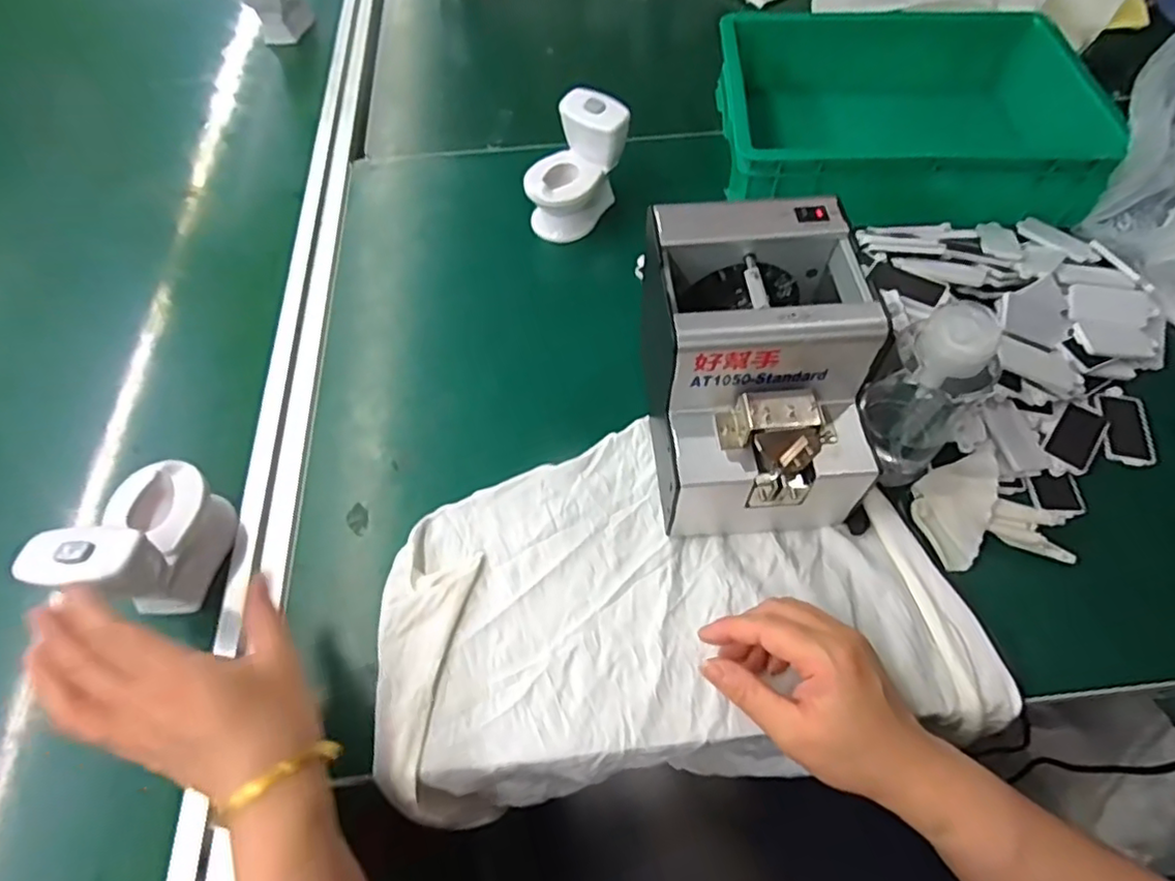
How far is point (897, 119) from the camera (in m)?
0.596
